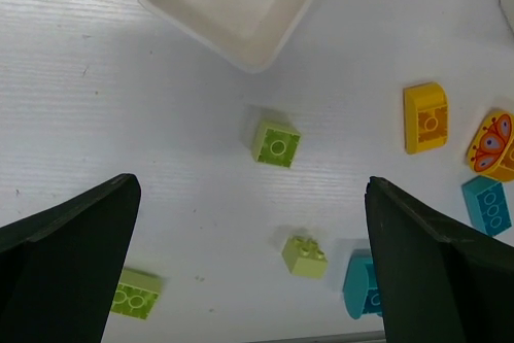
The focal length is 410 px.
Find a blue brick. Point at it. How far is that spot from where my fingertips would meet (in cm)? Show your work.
Where the fingertips would meet: pixel (245, 185), depth ≈ 14.9 cm
Blue brick: pixel (484, 197), depth ≈ 40.2 cm
Forward = object depth - fingertip depth = 40.2 - 14.9 = 25.3 cm
Right of the fingertips ≈ 22.9 cm
Down from the fingertips ≈ 4.1 cm
Total distance = sqrt(forward^2 + right^2 + down^2) = sqrt(25.3^2 + 22.9^2 + 4.1^2) = 34.4 cm
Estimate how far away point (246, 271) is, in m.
0.39
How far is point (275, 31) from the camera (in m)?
0.28
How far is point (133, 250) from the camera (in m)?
0.36
